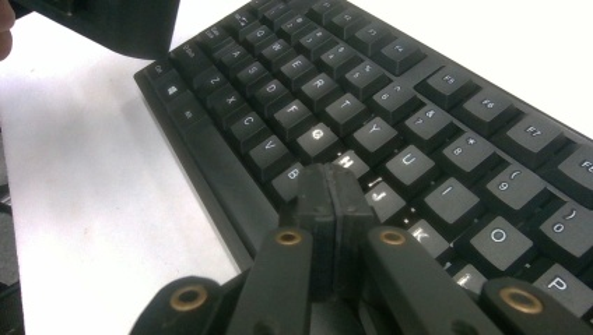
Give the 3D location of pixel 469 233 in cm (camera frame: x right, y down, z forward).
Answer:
(5.6, 2.2, 9.9)

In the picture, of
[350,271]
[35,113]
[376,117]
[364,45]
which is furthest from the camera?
[35,113]

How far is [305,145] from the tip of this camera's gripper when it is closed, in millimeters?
23

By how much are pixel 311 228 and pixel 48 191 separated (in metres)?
0.173

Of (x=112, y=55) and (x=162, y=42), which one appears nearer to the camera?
(x=162, y=42)

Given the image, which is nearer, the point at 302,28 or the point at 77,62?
the point at 302,28

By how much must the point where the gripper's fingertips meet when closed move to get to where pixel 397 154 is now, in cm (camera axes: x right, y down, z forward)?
(3.1, -1.2, 0.7)

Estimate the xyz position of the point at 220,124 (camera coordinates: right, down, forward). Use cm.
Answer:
(-3.7, -2.1, 15.0)

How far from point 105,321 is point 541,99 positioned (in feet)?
0.721

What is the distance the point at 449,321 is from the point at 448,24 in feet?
0.608

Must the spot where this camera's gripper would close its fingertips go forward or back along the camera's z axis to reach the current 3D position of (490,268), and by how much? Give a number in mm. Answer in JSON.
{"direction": "back", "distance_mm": 20}

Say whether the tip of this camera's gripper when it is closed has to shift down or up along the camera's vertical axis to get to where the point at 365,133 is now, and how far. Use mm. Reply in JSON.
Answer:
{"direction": "up", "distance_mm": 21}

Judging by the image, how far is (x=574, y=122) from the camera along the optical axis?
134 mm

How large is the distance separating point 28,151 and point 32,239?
6.8 centimetres

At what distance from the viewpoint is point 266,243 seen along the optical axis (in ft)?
0.210

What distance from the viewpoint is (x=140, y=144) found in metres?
0.175

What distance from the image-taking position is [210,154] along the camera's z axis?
13.9 cm

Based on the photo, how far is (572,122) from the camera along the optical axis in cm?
13.4

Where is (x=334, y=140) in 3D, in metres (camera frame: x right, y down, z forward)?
(0.016, -0.011, 0.126)

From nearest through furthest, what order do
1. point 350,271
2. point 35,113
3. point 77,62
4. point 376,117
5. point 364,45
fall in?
point 350,271 < point 376,117 < point 364,45 < point 35,113 < point 77,62

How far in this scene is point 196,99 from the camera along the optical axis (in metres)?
0.159

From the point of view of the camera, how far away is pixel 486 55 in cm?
16.3

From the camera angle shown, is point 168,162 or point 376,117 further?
point 168,162

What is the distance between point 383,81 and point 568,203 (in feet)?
0.265

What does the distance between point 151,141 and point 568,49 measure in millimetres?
228

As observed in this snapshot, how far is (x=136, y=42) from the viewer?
2.95 inches

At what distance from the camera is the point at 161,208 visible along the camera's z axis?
5.90 inches
